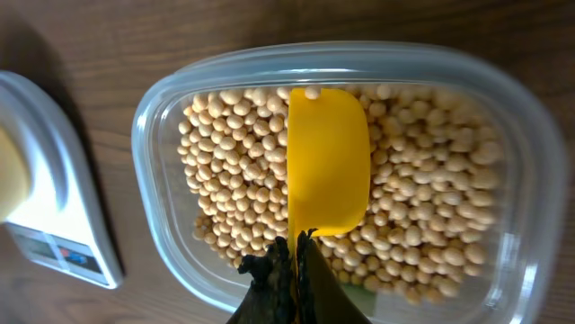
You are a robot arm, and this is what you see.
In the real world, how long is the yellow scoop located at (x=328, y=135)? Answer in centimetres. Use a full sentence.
The maximum extent of the yellow scoop located at (x=328, y=135) is roughly 5.5 cm.
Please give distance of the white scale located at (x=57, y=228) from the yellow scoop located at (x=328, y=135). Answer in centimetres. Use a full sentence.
The actual distance between the white scale located at (x=57, y=228) and the yellow scoop located at (x=328, y=135) is close to 31.7 cm.
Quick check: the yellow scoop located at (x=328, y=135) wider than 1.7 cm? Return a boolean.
true
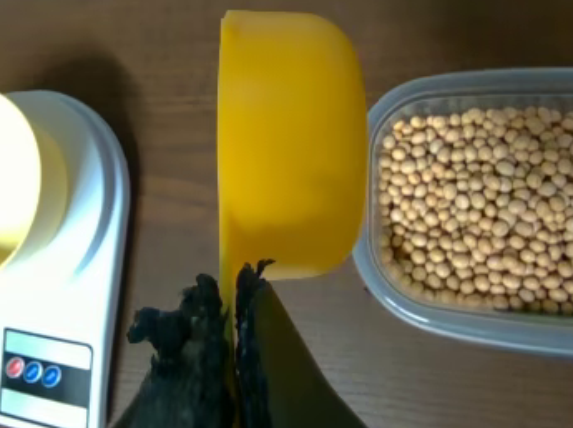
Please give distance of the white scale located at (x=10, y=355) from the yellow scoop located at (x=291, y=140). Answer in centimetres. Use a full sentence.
The actual distance between the white scale located at (x=10, y=355) and the yellow scoop located at (x=291, y=140) is close to 32.0 cm.
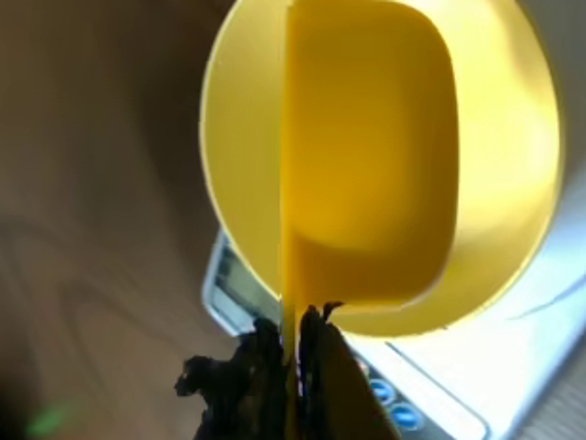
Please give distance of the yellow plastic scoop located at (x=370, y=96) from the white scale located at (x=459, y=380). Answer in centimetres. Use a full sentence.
The actual distance between the yellow plastic scoop located at (x=370, y=96) and the white scale located at (x=459, y=380) is close to 15.9 cm.
